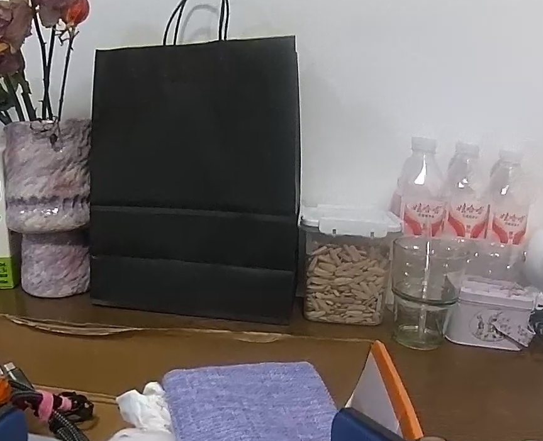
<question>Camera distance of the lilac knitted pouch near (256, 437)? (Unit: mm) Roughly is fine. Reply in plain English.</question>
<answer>It's about 214 millimeters away.</answer>
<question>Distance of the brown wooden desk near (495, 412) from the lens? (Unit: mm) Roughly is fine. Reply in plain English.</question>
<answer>Maybe 360 millimeters.</answer>
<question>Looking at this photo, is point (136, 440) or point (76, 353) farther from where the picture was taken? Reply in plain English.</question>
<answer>Point (76, 353) is more distant.</answer>
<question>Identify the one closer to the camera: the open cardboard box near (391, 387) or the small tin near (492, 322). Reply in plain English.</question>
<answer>The open cardboard box sits closer.</answer>
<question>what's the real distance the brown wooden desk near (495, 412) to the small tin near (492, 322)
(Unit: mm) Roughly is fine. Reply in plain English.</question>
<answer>The distance is about 157 millimeters.</answer>
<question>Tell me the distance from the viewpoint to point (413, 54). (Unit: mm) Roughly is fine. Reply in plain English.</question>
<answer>Its depth is about 592 millimeters.</answer>
